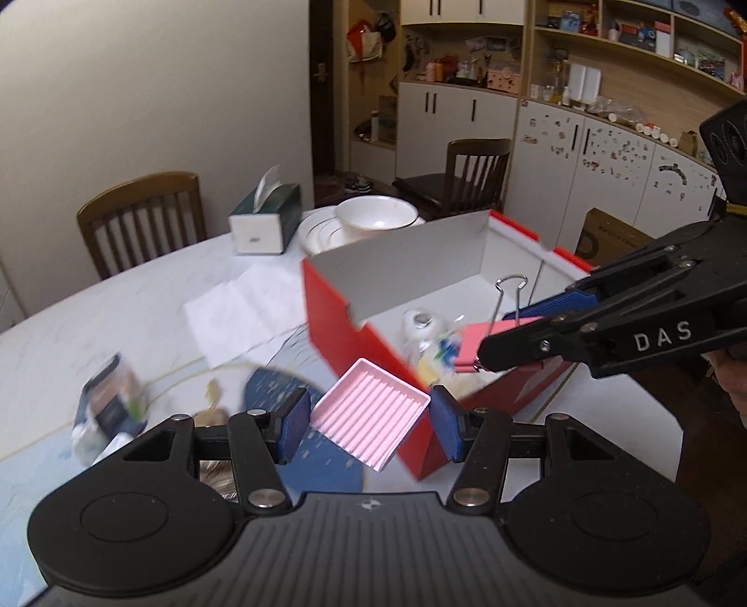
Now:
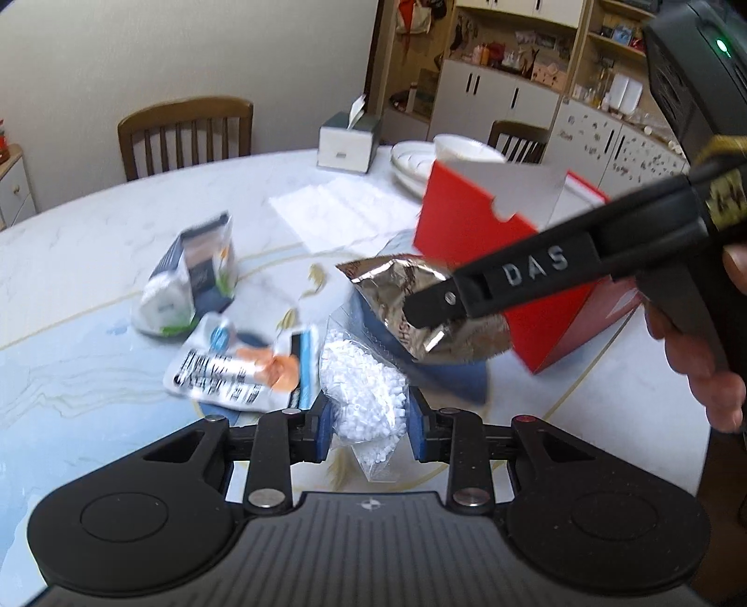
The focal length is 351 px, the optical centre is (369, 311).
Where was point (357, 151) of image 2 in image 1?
[269, 233]
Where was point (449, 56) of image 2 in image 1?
[404, 78]
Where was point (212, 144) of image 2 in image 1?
[168, 219]
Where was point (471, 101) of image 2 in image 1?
[432, 121]
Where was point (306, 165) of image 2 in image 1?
[227, 252]
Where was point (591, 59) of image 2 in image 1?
[543, 54]
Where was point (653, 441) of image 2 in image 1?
hidden
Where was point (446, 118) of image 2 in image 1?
[409, 144]
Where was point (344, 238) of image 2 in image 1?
[243, 345]
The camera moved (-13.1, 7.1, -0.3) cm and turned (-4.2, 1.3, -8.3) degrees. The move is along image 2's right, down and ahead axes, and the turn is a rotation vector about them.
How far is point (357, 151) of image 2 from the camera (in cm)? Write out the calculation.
Match in image 1: (269, 233)
Lens distortion: too large to triangulate
Depth by eye ~ 52.1 cm
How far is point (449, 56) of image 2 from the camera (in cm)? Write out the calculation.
Match in image 1: (404, 78)
Lens distortion: too large to triangulate
Depth by eye ~ 207.1 cm
